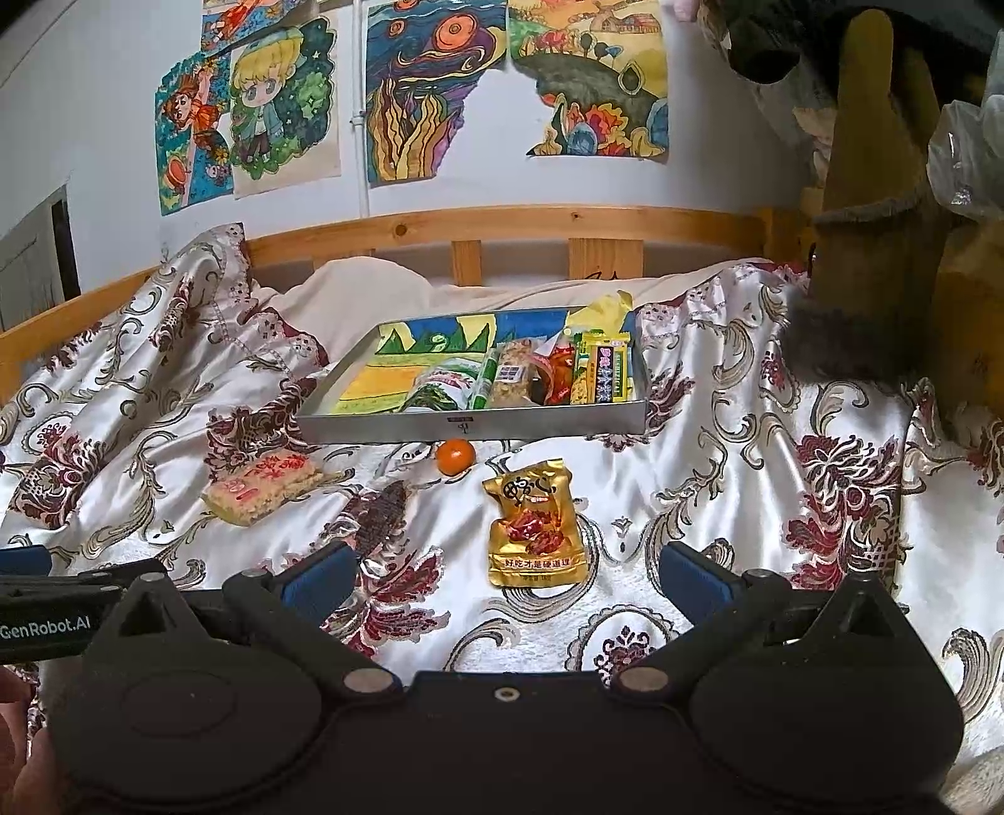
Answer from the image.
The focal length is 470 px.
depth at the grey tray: 400mm
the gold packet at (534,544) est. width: 58mm
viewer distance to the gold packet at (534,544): 302mm
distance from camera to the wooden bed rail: 683mm
